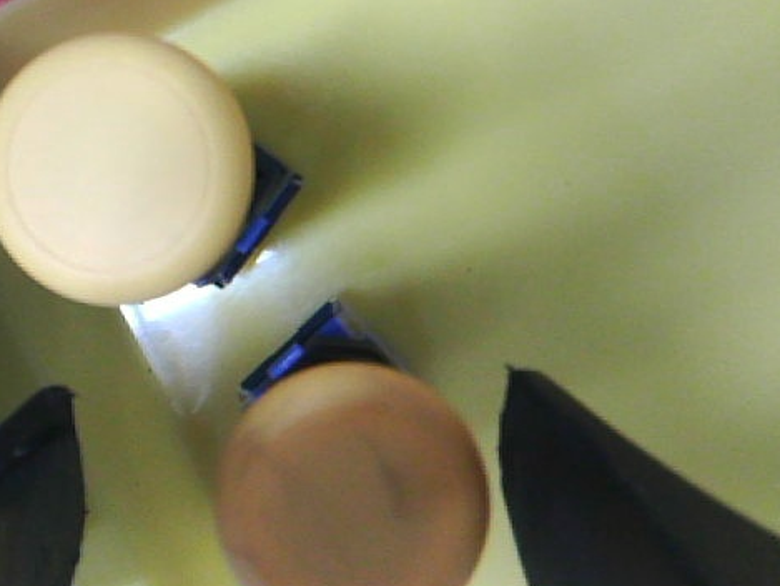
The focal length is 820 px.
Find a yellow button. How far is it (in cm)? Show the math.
Pixel: (118, 153)
Edge pixels: (117, 35), (117, 303)
Span in the image = 303 - 35 = 268 px
Real span ~ 3.8 cm
Distance from the camera = focal length * real span / span in the image = 820 * 3.8 / 268 = 11.6 cm
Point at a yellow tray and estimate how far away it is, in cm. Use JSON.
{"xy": [526, 55], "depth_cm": 18.6}
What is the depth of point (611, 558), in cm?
8.2
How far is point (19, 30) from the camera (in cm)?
17.0
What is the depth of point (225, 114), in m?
0.116
